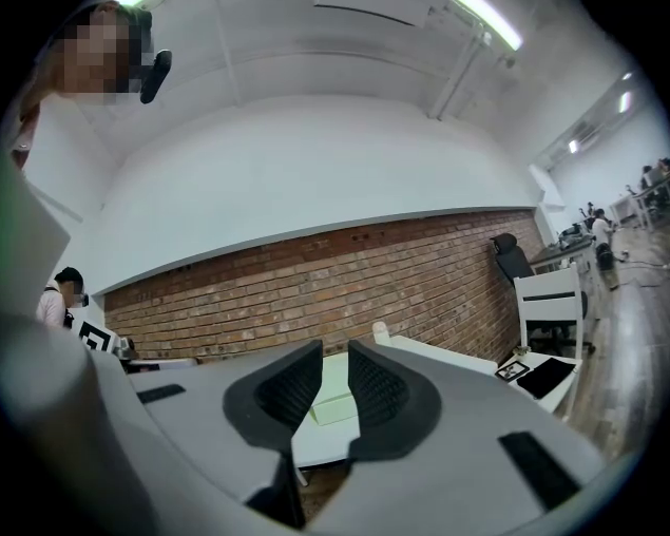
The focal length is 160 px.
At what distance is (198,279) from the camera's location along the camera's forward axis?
79.3 centimetres

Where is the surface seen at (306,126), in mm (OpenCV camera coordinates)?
(-222, -1100, 974)

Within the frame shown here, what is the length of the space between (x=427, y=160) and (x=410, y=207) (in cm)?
59.2

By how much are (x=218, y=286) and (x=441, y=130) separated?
2.54m

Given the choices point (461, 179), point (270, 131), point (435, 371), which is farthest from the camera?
point (461, 179)

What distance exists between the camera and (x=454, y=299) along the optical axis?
932 millimetres

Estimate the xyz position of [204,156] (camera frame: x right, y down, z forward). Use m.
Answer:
(-0.967, -0.814, 0.822)

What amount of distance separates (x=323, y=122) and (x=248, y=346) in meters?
1.65

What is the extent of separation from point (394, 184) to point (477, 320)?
1145 mm

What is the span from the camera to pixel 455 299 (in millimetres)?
933

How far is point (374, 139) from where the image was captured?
39.98 inches

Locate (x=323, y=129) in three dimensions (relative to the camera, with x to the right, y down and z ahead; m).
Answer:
(-0.090, -1.064, 0.983)

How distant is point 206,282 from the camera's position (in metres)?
0.80

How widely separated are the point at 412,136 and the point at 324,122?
789 mm

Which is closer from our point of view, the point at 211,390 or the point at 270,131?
the point at 211,390

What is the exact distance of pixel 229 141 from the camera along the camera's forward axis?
86.6cm

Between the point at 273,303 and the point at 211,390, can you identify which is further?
the point at 273,303

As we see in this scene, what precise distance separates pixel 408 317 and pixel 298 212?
86.2 cm

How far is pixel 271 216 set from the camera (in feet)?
2.55

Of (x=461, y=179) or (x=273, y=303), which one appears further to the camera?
(x=461, y=179)

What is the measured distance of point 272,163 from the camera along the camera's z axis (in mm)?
857

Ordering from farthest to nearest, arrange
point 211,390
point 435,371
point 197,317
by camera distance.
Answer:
point 197,317 → point 435,371 → point 211,390

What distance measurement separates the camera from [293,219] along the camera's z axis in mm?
786
